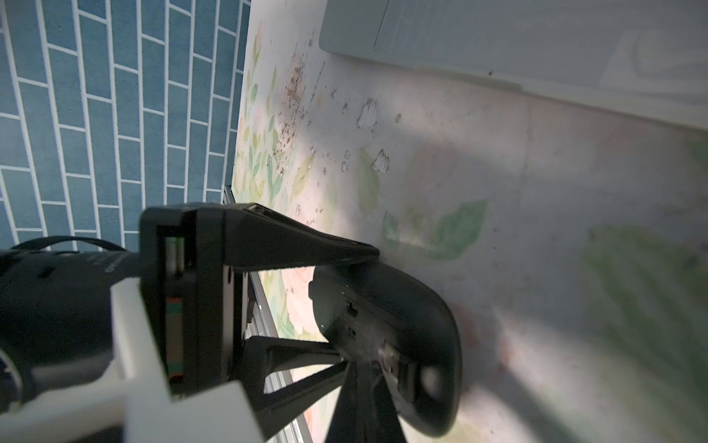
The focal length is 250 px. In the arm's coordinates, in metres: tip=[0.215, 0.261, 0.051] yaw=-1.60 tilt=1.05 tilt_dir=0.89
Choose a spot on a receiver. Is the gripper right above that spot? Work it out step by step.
Receiver: at (387, 354)
Going straight down, the gripper lands at: (398, 358)
Gap right in the image ≈ -0.006 m
Gap up in the image ≈ 0.000 m
Image right, in the arm's axes = (cos(yaw), sin(yaw)) = (cos(-1.60), sin(-1.60)) = (-0.029, -1.000)
Image up, in the arm's axes = (-sin(yaw), cos(yaw)) = (1.000, -0.029)
Move = gap right × image right + gap up × image up = -0.006 × (-0.029, -1.000) + 0.000 × (1.000, -0.029) = (0.000, 0.006) m
Goal = tip + move = (0.215, 0.261) + (0.000, 0.006) = (0.215, 0.267) m
Distance to move = √(0.000² + 0.006²) = 0.006 m
Lined up (within 0.02 m)? 0.006 < 0.02, so yes
